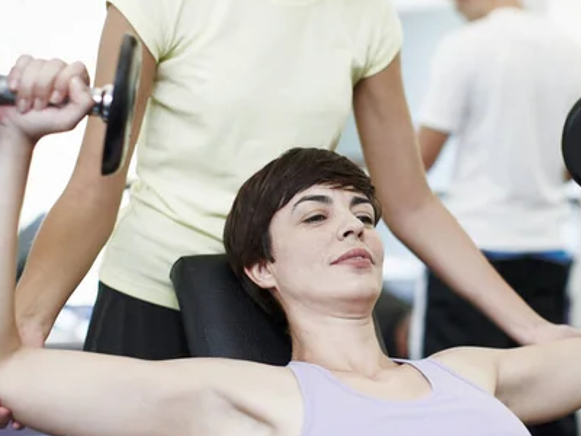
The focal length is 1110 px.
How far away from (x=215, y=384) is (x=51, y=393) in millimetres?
193

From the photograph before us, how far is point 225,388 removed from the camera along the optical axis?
124 centimetres

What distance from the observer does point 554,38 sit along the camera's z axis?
2508mm

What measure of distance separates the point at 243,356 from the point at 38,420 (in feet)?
1.08

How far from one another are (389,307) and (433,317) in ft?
6.54

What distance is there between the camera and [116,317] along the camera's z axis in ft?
4.68

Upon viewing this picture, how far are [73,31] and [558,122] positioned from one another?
3703 mm

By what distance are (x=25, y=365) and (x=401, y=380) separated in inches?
18.2

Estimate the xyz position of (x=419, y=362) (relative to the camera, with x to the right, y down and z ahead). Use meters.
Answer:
(0.16, 0.18, 1.39)

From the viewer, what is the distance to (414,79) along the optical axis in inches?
251

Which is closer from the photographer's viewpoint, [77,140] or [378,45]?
[378,45]

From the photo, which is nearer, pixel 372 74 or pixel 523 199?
pixel 372 74

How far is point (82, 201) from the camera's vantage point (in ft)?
4.24

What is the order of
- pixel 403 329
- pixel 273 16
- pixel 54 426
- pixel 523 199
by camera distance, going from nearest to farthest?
pixel 54 426 → pixel 273 16 → pixel 523 199 → pixel 403 329

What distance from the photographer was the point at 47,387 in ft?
3.70

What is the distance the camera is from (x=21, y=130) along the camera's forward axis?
1.08 meters

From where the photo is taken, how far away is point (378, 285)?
1.37 metres

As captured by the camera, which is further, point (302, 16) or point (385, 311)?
point (385, 311)

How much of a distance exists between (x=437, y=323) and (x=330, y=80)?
1138 mm

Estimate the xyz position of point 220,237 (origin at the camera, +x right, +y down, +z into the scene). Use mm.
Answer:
(-93, 26, 1467)

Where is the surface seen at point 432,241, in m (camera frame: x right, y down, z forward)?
(0.20, 0.03, 1.58)

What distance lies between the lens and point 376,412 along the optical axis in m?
1.22

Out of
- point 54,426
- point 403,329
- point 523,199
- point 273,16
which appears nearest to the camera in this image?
point 54,426
